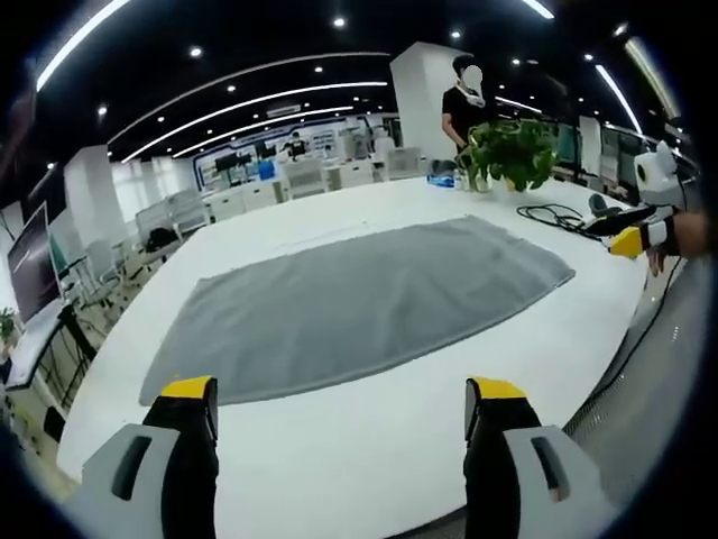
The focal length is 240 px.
What distance is there between the towel at (359,302) and the point at (229,120)? 269.5 inches
What distance is there between the point at (472,394) and the point at (425,235)? 17.8 inches
What distance is there between the point at (351,336) and the point at (504,323)? 7.5 inches
What distance is there between the point at (507,240) and the point at (497,201)? 14.1 inches
how much further back is the point at (497,201) compared to the towel at (359,302) 13.9 inches
